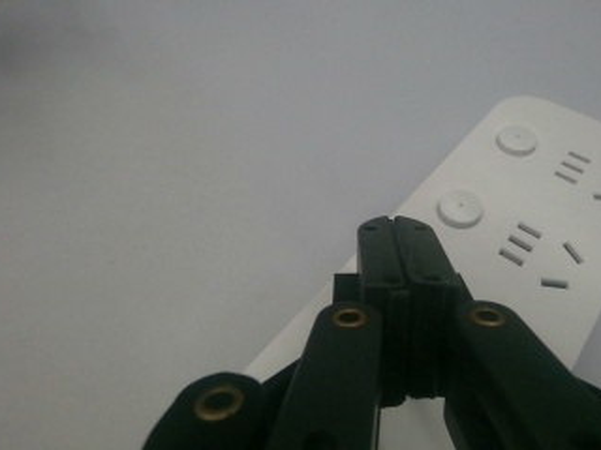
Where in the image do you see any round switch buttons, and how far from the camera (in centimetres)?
(461, 207), 13.5 centimetres
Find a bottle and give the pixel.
This image doesn't seem to have a bottle in it.
